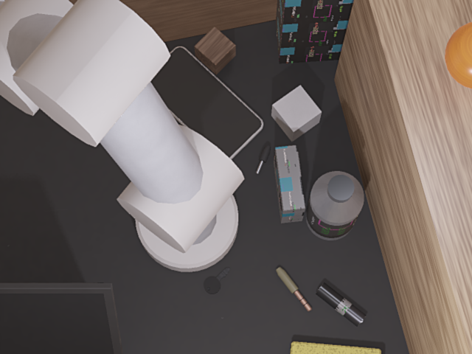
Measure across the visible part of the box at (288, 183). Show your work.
Real size ≈ 3.0 cm
Edge pixels: (277, 185), (302, 182)
Size in the image = √((302 - 277)² + (185 - 182)²) = 25 px
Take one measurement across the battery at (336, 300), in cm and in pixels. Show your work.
Real size ≈ 6.6 cm
Edge pixels: (319, 287), (362, 321)
Size in the image = √((362 - 319)² + (321 - 287)²) = 55 px
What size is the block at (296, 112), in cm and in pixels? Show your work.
Real size ≈ 5.3 cm
Edge pixels: (279, 125), (312, 101)
Size in the image = √((312 - 279)² + (125 - 101)²) = 41 px
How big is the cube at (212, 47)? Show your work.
Real size ≈ 4.6 cm
Edge pixels: (202, 38), (227, 62)
Size in the image = √((227 - 202)² + (62 - 38)²) = 35 px
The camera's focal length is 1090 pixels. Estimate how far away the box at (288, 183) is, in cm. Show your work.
Distance = focal length · real size / size in the image = 1090 · 3.0 / 25 = 130.8 cm
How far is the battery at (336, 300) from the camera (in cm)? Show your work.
Distance = focal length · real size / size in the image = 1090 · 6.6 / 55 = 130.8 cm
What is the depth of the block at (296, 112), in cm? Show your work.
Distance = focal length · real size / size in the image = 1090 · 5.3 / 41 = 140.9 cm
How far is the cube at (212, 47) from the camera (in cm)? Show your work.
Distance = focal length · real size / size in the image = 1090 · 4.6 / 35 = 143.3 cm
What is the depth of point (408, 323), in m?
1.301
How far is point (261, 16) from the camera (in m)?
2.162
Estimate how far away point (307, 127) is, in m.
1.398
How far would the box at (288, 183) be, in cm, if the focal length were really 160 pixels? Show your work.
Distance = focal length · real size / size in the image = 160 · 3.0 / 25 = 19.2 cm
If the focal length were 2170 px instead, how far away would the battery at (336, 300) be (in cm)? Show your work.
Distance = focal length · real size / size in the image = 2170 · 6.6 / 55 = 260.4 cm
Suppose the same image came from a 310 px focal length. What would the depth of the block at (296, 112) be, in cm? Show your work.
Distance = focal length · real size / size in the image = 310 · 5.3 / 41 = 40.1 cm
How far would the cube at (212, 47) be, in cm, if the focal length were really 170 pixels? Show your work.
Distance = focal length · real size / size in the image = 170 · 4.6 / 35 = 22.3 cm
